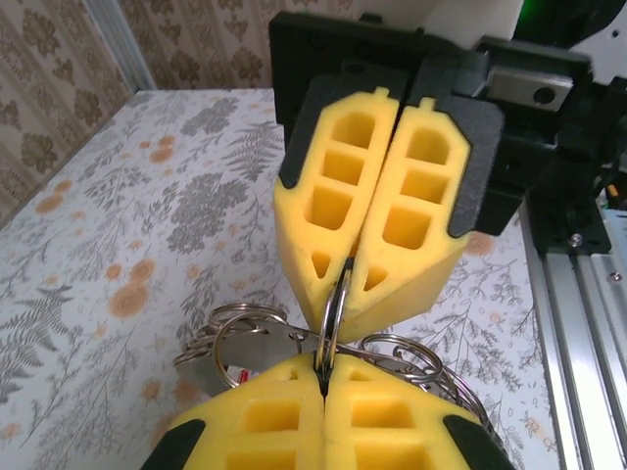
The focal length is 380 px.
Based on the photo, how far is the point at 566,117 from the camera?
12.2 cm

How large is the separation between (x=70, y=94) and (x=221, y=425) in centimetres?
81.9

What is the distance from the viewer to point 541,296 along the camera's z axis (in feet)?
1.233

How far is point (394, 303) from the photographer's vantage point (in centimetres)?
9.5

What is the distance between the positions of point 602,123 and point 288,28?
36.0 cm

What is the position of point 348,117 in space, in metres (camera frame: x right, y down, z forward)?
(0.009, -0.033, 0.106)

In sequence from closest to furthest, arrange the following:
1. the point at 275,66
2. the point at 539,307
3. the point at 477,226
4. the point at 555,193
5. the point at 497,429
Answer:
the point at 275,66 < the point at 477,226 < the point at 497,429 < the point at 539,307 < the point at 555,193

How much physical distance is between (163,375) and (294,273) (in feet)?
1.088

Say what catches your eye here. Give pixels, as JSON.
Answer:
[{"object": "keyring", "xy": [335, 308]}]

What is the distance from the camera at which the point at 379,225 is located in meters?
0.094

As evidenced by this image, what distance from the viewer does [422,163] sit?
9.9cm

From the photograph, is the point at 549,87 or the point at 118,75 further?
the point at 118,75

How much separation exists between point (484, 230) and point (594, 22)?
14.2cm

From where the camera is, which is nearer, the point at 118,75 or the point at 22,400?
the point at 22,400

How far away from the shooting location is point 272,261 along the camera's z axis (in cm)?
44.8

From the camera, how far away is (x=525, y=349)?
34.2 centimetres

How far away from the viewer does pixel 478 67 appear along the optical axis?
0.107m

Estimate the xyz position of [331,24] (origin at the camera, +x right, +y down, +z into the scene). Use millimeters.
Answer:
(5, -66, 119)
